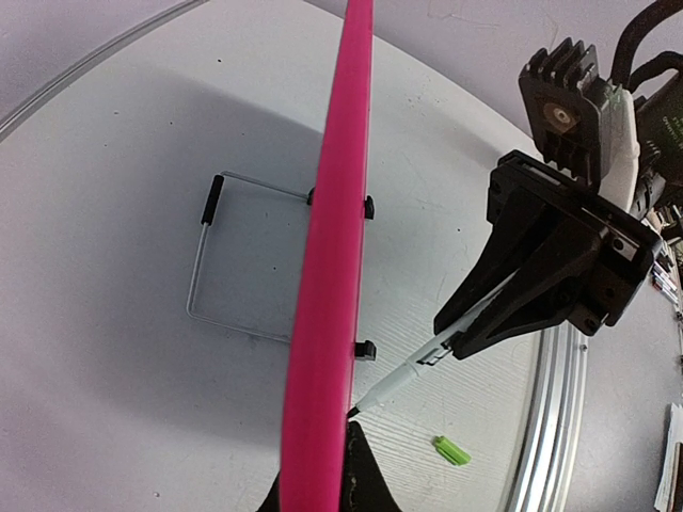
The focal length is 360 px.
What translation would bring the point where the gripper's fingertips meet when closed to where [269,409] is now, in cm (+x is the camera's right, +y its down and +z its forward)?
(-5.3, 8.2, 18.8)

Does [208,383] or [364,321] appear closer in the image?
[208,383]

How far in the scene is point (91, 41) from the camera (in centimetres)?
39.1

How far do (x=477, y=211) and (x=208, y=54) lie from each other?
1.456ft

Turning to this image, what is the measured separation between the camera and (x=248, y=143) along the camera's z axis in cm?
39.9

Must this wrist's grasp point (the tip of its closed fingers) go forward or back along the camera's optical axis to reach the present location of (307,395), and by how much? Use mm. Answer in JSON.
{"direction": "back", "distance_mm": 46}

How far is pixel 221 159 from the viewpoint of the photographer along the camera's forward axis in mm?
378

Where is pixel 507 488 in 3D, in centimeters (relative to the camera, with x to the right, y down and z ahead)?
(19.2, 26.1, 30.6)

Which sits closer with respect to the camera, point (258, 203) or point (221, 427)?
point (221, 427)

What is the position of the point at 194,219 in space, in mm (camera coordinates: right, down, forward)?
(-134, -29, 336)

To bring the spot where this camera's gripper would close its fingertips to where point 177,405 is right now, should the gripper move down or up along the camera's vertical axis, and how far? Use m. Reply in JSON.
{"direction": "down", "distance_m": 0.074}

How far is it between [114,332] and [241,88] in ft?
1.113

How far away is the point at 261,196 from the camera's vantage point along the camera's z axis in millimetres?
372

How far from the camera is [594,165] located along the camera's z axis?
0.378 ft

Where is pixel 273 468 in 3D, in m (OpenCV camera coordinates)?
(-0.048, 0.180, 0.258)

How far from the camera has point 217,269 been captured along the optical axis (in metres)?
0.322

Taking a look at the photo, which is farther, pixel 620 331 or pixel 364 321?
pixel 620 331

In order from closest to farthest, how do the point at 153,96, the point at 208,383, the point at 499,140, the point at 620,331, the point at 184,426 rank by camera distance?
the point at 184,426
the point at 208,383
the point at 153,96
the point at 620,331
the point at 499,140

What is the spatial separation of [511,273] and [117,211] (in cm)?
33.5

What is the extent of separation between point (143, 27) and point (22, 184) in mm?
328

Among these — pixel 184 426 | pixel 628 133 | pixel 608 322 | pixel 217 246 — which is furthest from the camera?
pixel 217 246

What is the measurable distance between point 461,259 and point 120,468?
0.419 meters

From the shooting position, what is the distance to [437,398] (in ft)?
1.091

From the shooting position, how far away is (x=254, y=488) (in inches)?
9.68

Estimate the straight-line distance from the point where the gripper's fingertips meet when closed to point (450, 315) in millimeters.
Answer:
85

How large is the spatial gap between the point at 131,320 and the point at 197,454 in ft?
0.410

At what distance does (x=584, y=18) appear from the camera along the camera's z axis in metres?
0.453
